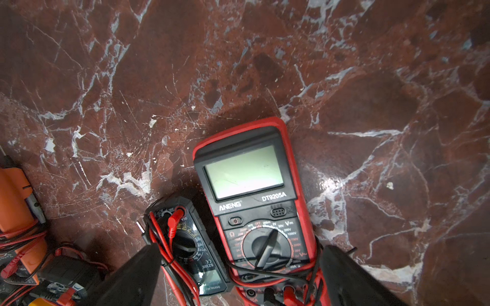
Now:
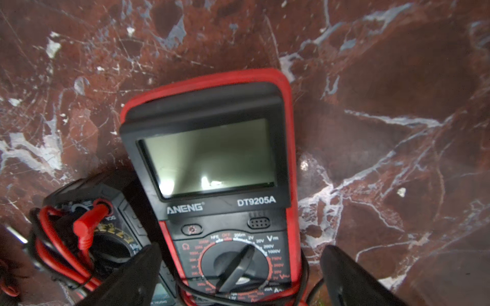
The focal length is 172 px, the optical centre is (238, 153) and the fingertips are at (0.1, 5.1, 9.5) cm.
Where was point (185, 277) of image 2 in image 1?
[233, 260]
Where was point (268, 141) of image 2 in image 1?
[276, 158]
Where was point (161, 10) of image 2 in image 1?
[209, 94]
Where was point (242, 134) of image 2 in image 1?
[260, 155]
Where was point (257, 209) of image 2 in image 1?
[275, 202]
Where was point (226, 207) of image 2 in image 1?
[255, 202]
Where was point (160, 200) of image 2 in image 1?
[215, 201]
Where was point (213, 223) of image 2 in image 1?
[249, 215]
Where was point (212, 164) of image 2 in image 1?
[245, 176]
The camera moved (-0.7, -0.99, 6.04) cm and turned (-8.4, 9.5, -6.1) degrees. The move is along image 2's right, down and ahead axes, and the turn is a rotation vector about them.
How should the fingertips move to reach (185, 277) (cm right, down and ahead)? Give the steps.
Same point in image 1: (233, 260)
Lens distortion: small
With the camera's turn undone = (233, 260) rotated by (8.4, -9.5, 6.1) degrees = (196, 227)
Parallax in y = 227 - 277 = -50 px
Pixels from centre = 227 - 153 = 74 px
Depth = (focal length · move down - pixels from centre · move ahead) / parallax = (172 · (-0.99) - 74 · 6.04) / (-50) = (-170.28 - 446.96) / (-50) = -617.24 / (-50) = 12.3 cm
Right of the camera ≈ -3.8 cm
Down from the camera ≈ 8.3 cm
From the fingertips = (right, down, depth) - fingertips = (-3.8, 8.3, 12.3) - (0.1, 5.1, 9.5) = (-3.9, 3.2, 2.8) cm
If I closed now, would that point be between the fingertips? no
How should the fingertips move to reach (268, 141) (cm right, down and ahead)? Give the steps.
Same point in image 1: (276, 158)
Lens distortion: small
With the camera's turn undone = (276, 158) rotated by (8.4, -9.5, 6.1) degrees = (248, 135)
Parallax in x = 248 - 268 = -20 px
Pixels from centre = 248 - 238 = 10 px
Depth = (focal length · move right - pixels from centre · move ahead) / parallax = (172 · (-0.7) - 10 · 6.04) / (-20) = (-120.4 - 60.4) / (-20) = -180.8 / (-20) = 9.0 cm
Right of the camera = (x - centre x) · depth / focal length = (268 - 238) · 9.0 / 172 = 1.6 cm
Down from the camera = (y - centre y) · depth / focal length = (141 - 153) · 9.0 / 172 = -0.6 cm
From the fingertips = (right, down, depth) - fingertips = (1.6, -0.6, 9.0) - (0.1, 5.1, 9.5) = (1.5, -5.7, -0.5) cm
If I closed now, would that point be between the fingertips? no
